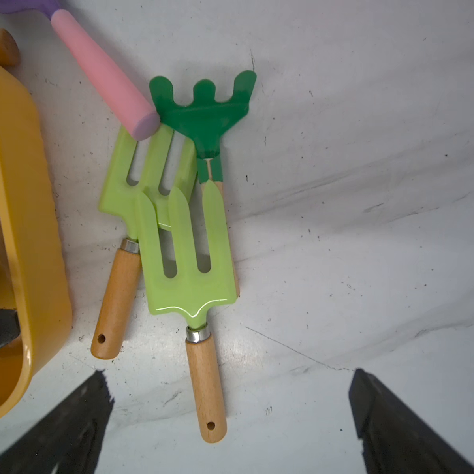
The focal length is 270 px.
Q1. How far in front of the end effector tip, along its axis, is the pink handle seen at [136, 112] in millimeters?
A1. 146

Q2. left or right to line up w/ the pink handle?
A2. left

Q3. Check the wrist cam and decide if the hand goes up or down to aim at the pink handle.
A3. up

